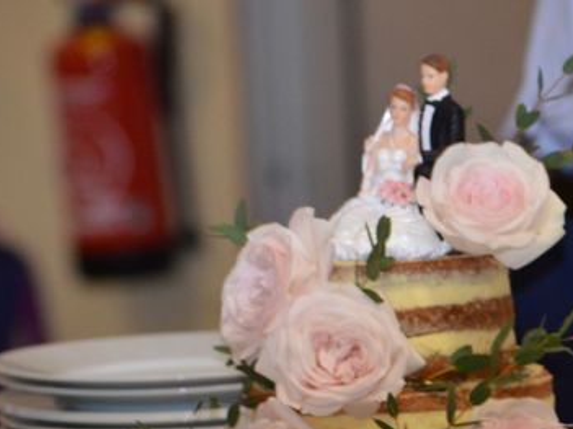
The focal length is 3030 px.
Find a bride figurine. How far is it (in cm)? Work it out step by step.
Pixel: (389, 191)
Opposite edges: (387, 253), (402, 85)
Size in the image = sqrt((402 - 387)**2 + (253 - 85)**2) = 169 px
Physical size ~ 10.6 cm
Depth = focal length * physical size / size in the image = 3030 * 10.6 / 169 = 190.0 cm
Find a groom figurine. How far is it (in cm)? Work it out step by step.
Pixel: (436, 113)
Opposite edges: (431, 175), (439, 54)
Size in the image = sqrt((439 - 431)**2 + (175 - 54)**2) = 121 px
Physical size ~ 7.6 cm
Depth = focal length * physical size / size in the image = 3030 * 7.6 / 121 = 190.3 cm
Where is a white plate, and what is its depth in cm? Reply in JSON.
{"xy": [124, 392], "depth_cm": 212.5}
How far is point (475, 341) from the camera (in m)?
1.883
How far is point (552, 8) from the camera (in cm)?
265.7
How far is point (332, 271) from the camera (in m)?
1.868
